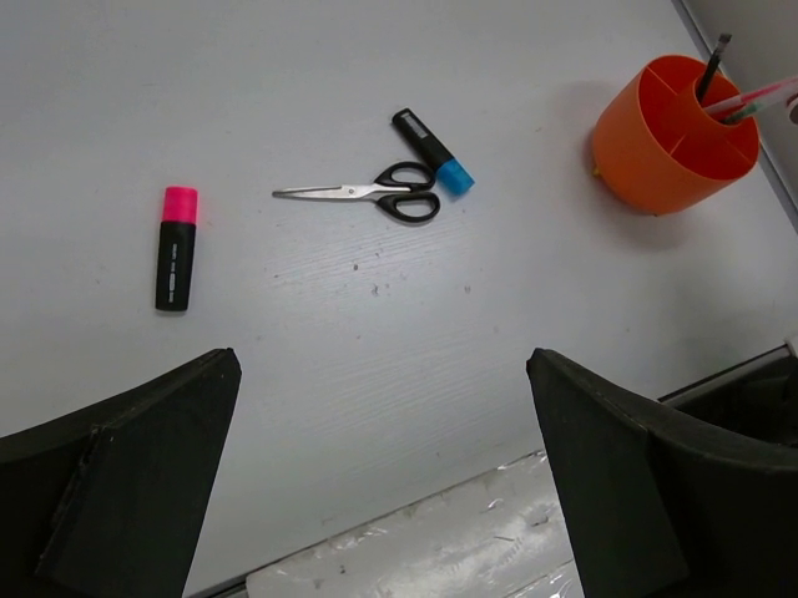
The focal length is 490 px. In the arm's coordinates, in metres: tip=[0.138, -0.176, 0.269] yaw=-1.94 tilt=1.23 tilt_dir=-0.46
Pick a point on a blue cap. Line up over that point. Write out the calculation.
Blue cap: pixel (453, 175)
Going straight down, the gripper lands at: (314, 430)
Error right in the picture ≈ 0.119 m
Error up in the picture ≈ 0.244 m
Picture right, in the arm's axes = (cos(yaw), sin(yaw)) = (cos(-1.94), sin(-1.94)) = (-0.361, -0.933)
Picture up, in the arm's axes = (-sin(yaw), cos(yaw)) = (0.933, -0.361)
Move = error right · picture right + error up · picture up = 0.119 · (-0.361, -0.933) + 0.244 · (0.933, -0.361) = (0.185, -0.199) m
Goal = tip + move = (0.138, -0.176) + (0.185, -0.199) = (0.323, -0.375) m
Distance to move = √(0.185² + (-0.199)²) = 0.272 m
Lined up already (within 0.02 m)? 0.272 ≥ 0.02, so no
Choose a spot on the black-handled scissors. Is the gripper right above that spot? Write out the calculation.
Black-handled scissors: pixel (389, 192)
Going straight down, the gripper lands at: (314, 430)
Error right in the picture ≈ 0.057 m
Error up in the picture ≈ 0.221 m
Picture right, in the arm's axes = (cos(yaw), sin(yaw)) = (cos(-1.94), sin(-1.94)) = (-0.361, -0.933)
Picture up, in the arm's axes = (-sin(yaw), cos(yaw)) = (0.933, -0.361)
Move = error right · picture right + error up · picture up = 0.057 · (-0.361, -0.933) + 0.221 · (0.933, -0.361) = (0.186, -0.133) m
Goal = tip + move = (0.138, -0.176) + (0.186, -0.133) = (0.324, -0.309) m
Distance to move = √(0.186² + (-0.133)²) = 0.229 m
Lined up (within 0.02 m)? 0.229 ≥ 0.02, so no
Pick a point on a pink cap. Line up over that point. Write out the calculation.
Pink cap: pixel (178, 198)
Going straight down, the gripper lands at: (314, 430)
Error right in the picture ≈ -0.124 m
Error up in the picture ≈ 0.182 m
Picture right, in the arm's axes = (cos(yaw), sin(yaw)) = (cos(-1.94), sin(-1.94)) = (-0.361, -0.933)
Picture up, in the arm's axes = (-sin(yaw), cos(yaw)) = (0.933, -0.361)
Move = error right · picture right + error up · picture up = -0.124 · (-0.361, -0.933) + 0.182 · (0.933, -0.361) = (0.215, 0.050) m
Goal = tip + move = (0.138, -0.176) + (0.215, 0.050) = (0.353, -0.126) m
Distance to move = √(0.215² + 0.050²) = 0.221 m
Lined up already (within 0.02 m)? 0.221 ≥ 0.02, so no
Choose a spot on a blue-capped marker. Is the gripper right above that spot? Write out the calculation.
Blue-capped marker: pixel (425, 143)
Going straight down, the gripper lands at: (314, 430)
Error right in the picture ≈ 0.092 m
Error up in the picture ≈ 0.276 m
Picture right, in the arm's axes = (cos(yaw), sin(yaw)) = (cos(-1.94), sin(-1.94)) = (-0.361, -0.933)
Picture up, in the arm's axes = (-sin(yaw), cos(yaw)) = (0.933, -0.361)
Move = error right · picture right + error up · picture up = 0.092 · (-0.361, -0.933) + 0.276 · (0.933, -0.361) = (0.224, -0.185) m
Goal = tip + move = (0.138, -0.176) + (0.224, -0.185) = (0.362, -0.361) m
Distance to move = √(0.224² + (-0.185)²) = 0.291 m
Lined up (within 0.02 m)? 0.291 ≥ 0.02, so no
